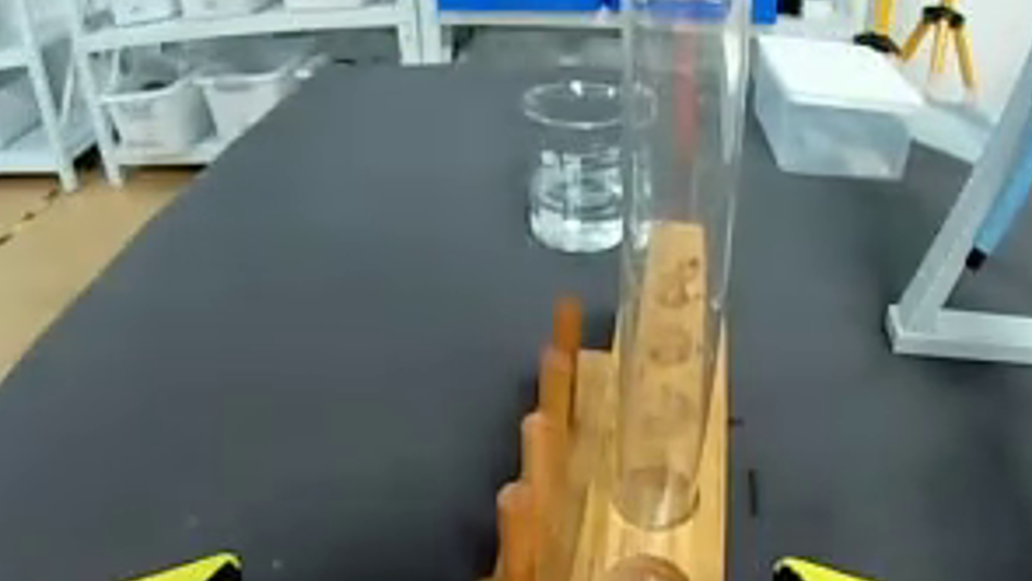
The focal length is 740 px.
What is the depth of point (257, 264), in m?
0.431
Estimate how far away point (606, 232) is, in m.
0.422
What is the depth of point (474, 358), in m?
0.354
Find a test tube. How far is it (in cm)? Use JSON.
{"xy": [687, 15], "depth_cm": 10.2}
